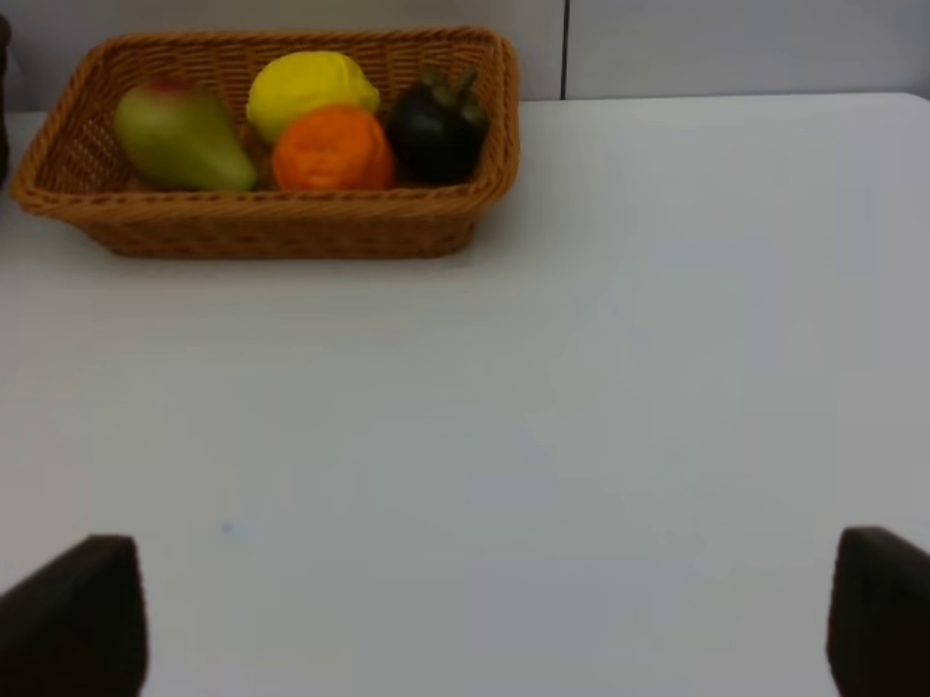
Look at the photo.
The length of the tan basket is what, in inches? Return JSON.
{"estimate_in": 11.5}
